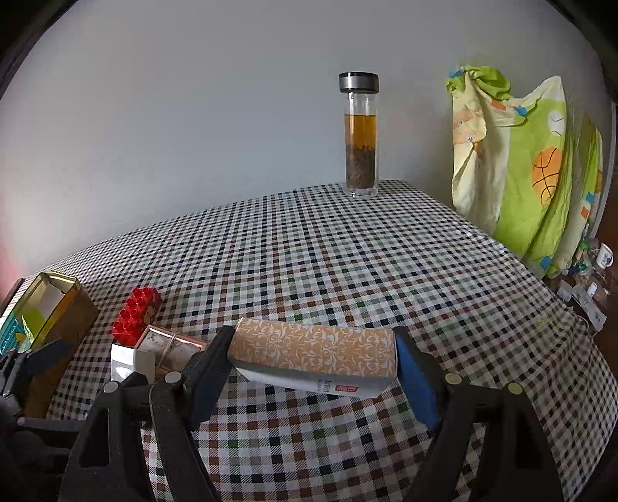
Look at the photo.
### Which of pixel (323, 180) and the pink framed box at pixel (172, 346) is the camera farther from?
pixel (323, 180)

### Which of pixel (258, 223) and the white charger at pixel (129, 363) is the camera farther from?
pixel (258, 223)

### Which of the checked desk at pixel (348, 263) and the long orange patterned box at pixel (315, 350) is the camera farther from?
the checked desk

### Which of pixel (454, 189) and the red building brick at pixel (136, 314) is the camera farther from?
pixel (454, 189)

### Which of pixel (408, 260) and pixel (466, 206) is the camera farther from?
pixel (466, 206)

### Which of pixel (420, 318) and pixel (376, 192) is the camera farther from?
pixel (376, 192)

